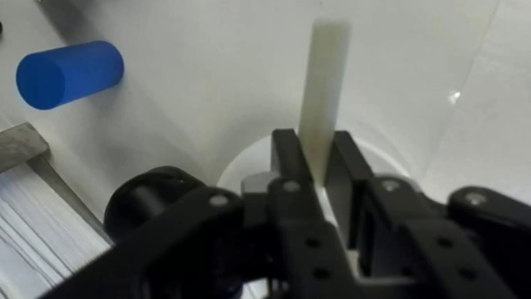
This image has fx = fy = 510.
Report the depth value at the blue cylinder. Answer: about 26.2 cm
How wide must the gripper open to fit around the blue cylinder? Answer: about 2.8 cm
